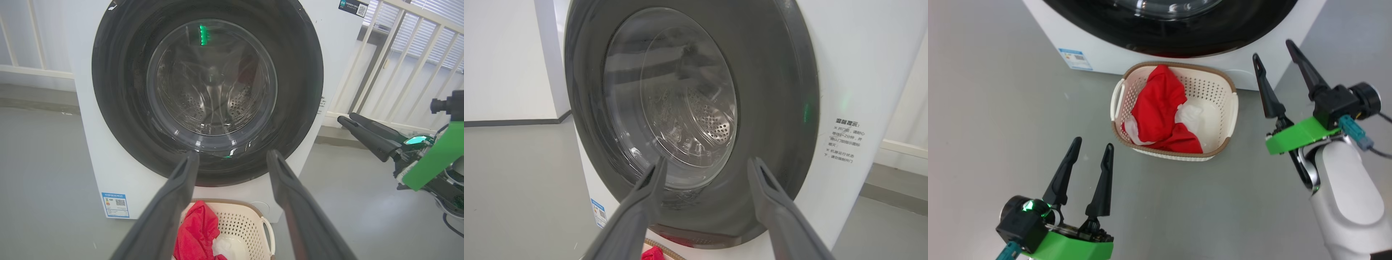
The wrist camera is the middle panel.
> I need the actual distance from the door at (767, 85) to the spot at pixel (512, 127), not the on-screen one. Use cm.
175.7cm
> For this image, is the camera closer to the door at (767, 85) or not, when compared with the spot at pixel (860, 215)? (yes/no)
yes
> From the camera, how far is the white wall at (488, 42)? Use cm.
113.7cm
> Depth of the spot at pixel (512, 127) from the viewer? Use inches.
53.9in
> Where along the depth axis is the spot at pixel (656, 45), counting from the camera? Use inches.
12.8in
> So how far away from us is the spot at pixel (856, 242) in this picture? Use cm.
63.0cm
